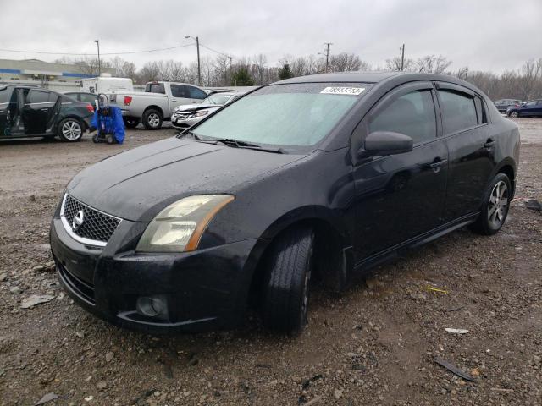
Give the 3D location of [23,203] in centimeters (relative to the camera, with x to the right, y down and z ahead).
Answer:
(-317, 1, 537)

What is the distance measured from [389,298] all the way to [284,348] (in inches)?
39.6

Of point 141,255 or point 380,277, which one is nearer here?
point 141,255

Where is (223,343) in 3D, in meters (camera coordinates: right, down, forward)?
(-0.29, 0.84, 2.50)

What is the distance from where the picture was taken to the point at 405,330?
8.75 ft

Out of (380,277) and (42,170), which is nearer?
(380,277)

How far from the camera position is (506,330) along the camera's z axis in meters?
2.67

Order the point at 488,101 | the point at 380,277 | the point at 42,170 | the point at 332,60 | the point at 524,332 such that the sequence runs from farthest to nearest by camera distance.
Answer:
1. the point at 332,60
2. the point at 42,170
3. the point at 488,101
4. the point at 380,277
5. the point at 524,332

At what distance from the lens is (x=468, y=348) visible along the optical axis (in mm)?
2488

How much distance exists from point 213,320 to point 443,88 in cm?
273

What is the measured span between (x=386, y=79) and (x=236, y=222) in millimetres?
1686

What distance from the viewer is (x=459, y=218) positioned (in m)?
3.72

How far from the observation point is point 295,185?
2361mm

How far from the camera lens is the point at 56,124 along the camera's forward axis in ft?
37.0

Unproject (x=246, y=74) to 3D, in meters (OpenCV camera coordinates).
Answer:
(-2.49, -13.34, 43.34)

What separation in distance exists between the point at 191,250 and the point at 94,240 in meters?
0.57

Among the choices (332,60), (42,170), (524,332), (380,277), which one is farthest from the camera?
(332,60)

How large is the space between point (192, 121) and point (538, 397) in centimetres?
1222

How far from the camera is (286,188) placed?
2328mm

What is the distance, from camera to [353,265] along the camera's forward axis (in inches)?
108

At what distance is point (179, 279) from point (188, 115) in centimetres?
1221

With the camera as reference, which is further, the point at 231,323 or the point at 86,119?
the point at 86,119

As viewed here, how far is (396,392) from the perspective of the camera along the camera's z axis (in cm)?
213
